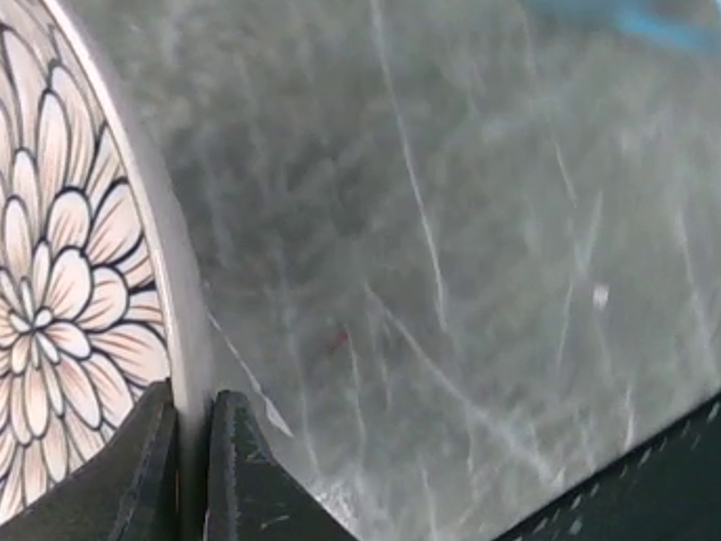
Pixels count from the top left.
So is the point at (x=93, y=531) further from the camera than 5.9 inches, would you say? Return a boolean. false
Quick one: depth of the point at (x=359, y=107), in inches? 17.3 inches
Checking: how far is the point at (x=619, y=401) from my camera right now, in inches? 17.5 inches
What's the depth of the point at (x=648, y=70) in this frame, in inches? 17.8 inches
what depth is the point at (x=592, y=326) at
Use inches. 17.5 inches
